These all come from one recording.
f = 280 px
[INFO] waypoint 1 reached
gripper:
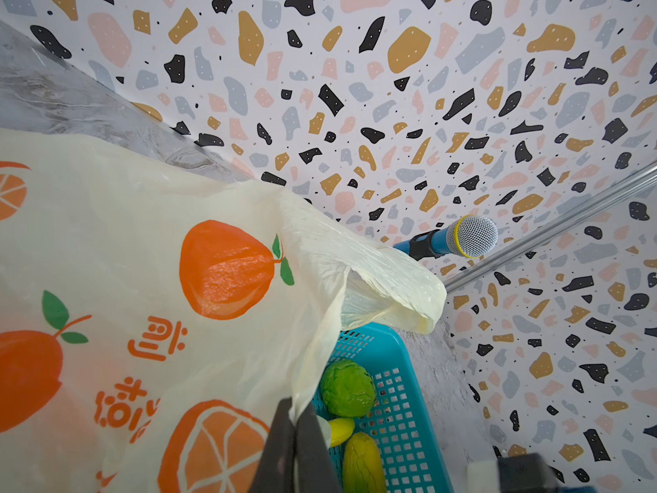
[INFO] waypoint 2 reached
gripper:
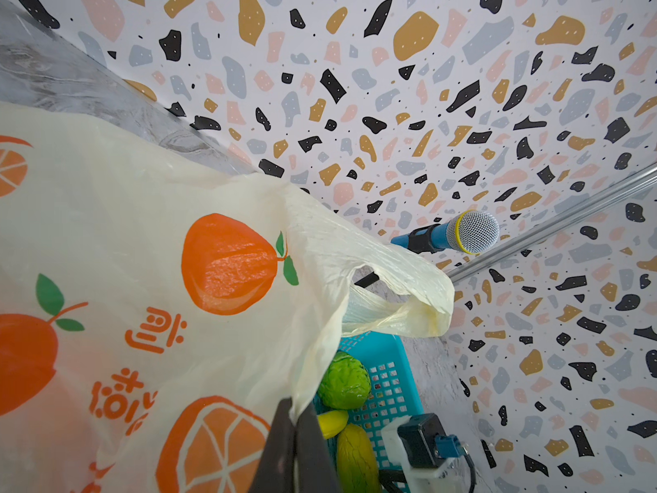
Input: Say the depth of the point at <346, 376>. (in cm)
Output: Somewhere near 35.3 cm.
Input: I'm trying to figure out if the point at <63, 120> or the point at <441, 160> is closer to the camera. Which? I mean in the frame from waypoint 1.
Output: The point at <63, 120> is nearer.
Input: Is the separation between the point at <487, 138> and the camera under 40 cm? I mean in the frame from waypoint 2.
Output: no
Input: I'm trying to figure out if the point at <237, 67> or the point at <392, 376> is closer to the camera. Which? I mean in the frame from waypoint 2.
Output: The point at <392, 376>, it seems.
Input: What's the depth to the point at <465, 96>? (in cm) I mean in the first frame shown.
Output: Somewhere near 54.3 cm.
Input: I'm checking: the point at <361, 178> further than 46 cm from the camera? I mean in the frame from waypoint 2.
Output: yes
